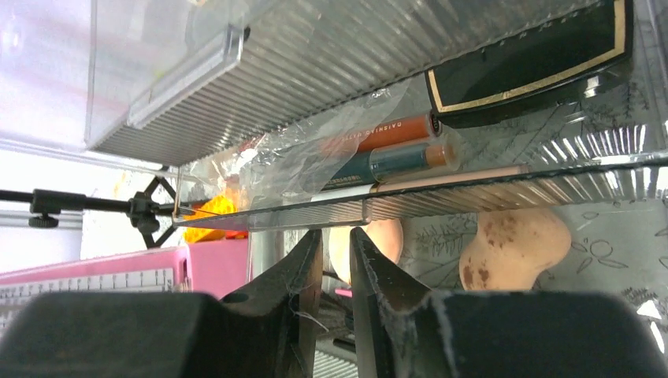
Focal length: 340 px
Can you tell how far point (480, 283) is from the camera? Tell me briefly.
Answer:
Approximately 154 millimeters.
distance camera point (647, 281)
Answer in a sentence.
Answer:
I'd estimate 145 millimeters.
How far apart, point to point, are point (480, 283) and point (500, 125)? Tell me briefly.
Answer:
Looks like 93 millimeters.
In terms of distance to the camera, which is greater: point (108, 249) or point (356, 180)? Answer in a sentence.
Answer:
It would be point (108, 249).
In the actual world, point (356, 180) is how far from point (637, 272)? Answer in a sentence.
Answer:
They're about 129 millimeters apart.
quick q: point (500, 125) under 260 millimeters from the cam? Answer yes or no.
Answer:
yes
